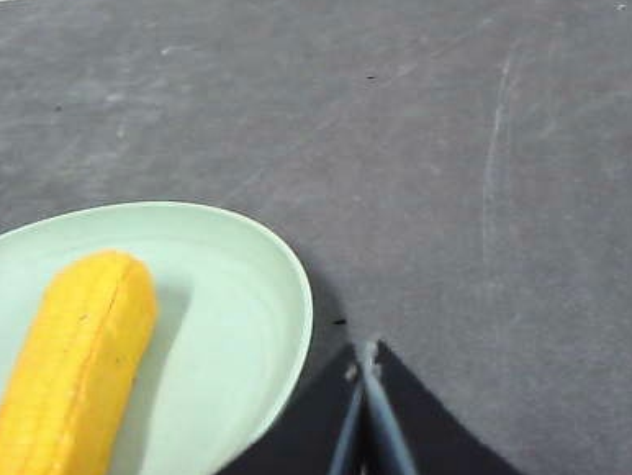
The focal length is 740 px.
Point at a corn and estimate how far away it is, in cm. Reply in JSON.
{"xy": [59, 416], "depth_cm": 23.8}
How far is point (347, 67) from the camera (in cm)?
53.6
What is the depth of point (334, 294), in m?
0.331
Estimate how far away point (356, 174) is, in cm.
41.2
